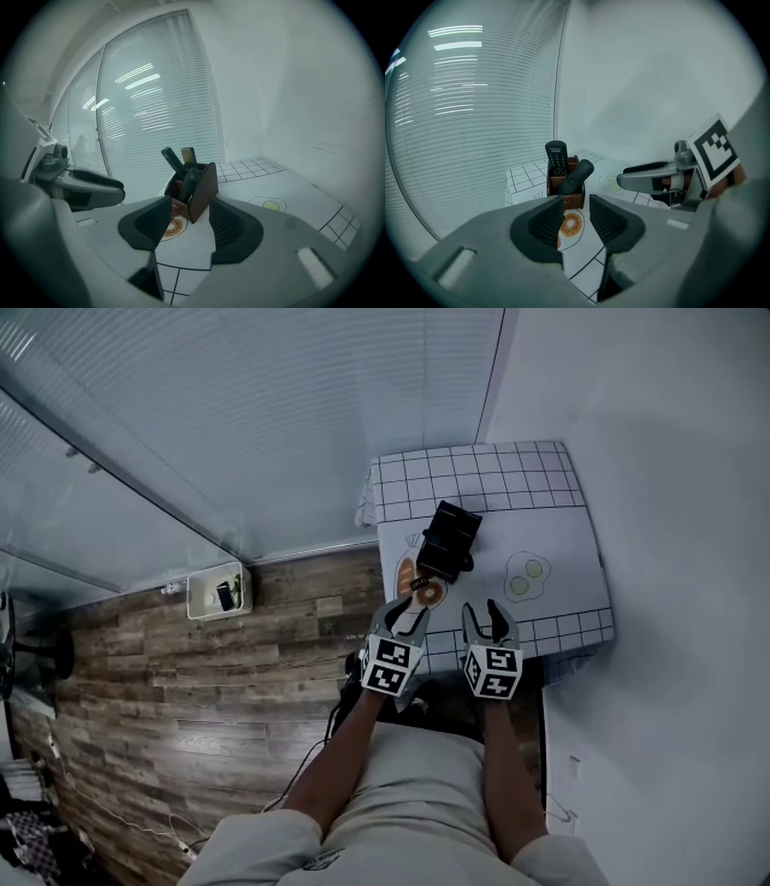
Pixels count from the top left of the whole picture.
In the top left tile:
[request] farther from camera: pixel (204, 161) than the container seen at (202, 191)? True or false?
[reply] true
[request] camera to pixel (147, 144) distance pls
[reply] 0.649 meters
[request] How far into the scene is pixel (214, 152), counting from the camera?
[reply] 0.616 meters
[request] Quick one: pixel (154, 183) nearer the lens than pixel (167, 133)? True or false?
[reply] false
